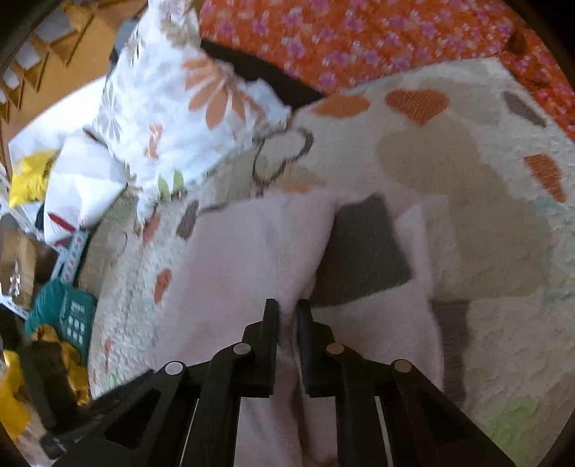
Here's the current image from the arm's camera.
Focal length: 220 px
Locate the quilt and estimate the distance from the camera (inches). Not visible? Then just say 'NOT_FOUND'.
467,179, 5.4 inches
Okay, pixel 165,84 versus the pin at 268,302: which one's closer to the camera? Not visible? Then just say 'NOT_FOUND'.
NOT_FOUND
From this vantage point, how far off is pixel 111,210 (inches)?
Roughly 23.7 inches
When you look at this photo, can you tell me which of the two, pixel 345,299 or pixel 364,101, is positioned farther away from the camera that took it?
Pixel 364,101
